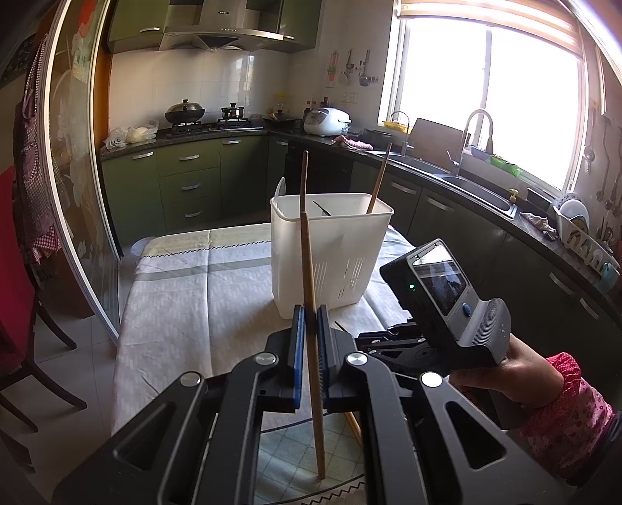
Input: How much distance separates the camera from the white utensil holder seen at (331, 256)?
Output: 281 millimetres
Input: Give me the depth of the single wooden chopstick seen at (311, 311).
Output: 121 millimetres
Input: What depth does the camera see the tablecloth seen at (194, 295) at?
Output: 339 millimetres
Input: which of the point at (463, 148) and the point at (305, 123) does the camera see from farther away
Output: the point at (305, 123)
